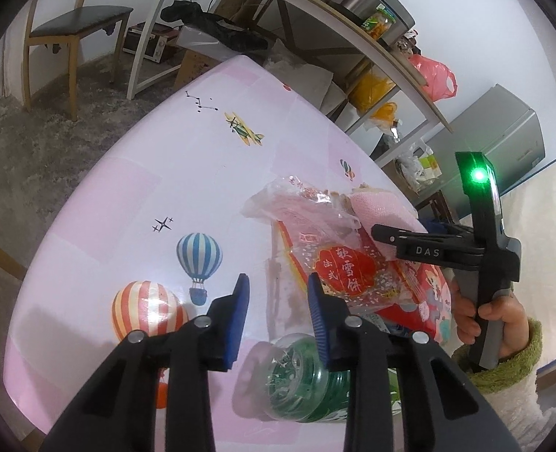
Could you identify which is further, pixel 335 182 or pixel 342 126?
pixel 342 126

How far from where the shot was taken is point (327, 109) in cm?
119.6

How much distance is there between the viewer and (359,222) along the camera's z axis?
254 mm

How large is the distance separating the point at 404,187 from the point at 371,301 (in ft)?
4.84

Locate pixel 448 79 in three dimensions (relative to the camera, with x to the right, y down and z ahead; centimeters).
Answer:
(70.5, -60.7, 58.0)

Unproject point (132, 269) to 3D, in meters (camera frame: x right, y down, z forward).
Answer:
(-0.111, 0.033, 0.145)

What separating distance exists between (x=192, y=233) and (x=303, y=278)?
10.7 centimetres

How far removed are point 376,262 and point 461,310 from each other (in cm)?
11.8

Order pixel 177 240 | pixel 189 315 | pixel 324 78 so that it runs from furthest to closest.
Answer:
pixel 324 78
pixel 177 240
pixel 189 315

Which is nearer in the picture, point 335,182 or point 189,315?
point 189,315

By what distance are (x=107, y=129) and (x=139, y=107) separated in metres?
0.21

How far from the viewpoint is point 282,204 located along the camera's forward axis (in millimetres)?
261

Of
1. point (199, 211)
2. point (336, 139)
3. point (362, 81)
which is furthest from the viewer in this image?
point (362, 81)

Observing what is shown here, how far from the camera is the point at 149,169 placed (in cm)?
19.1

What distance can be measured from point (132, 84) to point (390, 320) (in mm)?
1188

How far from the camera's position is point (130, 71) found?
0.84m

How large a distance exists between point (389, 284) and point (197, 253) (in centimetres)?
19.8

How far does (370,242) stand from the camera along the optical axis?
0.833ft

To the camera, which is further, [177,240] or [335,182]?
[335,182]

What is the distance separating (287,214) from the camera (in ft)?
0.84

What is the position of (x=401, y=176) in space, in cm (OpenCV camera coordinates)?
(84.8, -33.9, 136.1)

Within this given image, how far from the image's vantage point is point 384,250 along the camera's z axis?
8.70 inches

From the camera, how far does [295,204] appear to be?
26.0 centimetres
